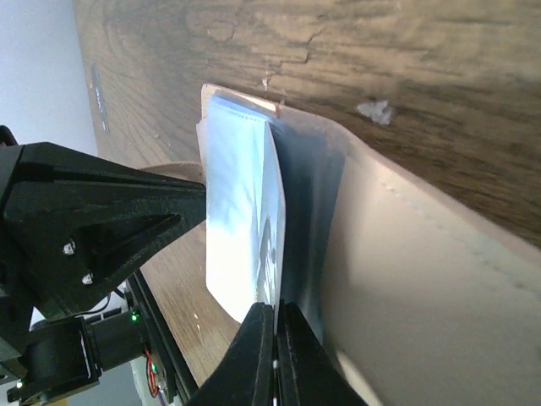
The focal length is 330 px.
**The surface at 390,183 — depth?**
Around 76 millimetres.

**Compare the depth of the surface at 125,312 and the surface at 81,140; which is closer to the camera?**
The surface at 125,312 is nearer.

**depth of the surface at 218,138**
Maybe 136 millimetres.

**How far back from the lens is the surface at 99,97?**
I'd say 421 millimetres.

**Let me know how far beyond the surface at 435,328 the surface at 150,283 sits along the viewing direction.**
The surface at 150,283 is farther by 320 millimetres.

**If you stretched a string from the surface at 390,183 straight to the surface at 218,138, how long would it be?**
Roughly 80 millimetres in a straight line.

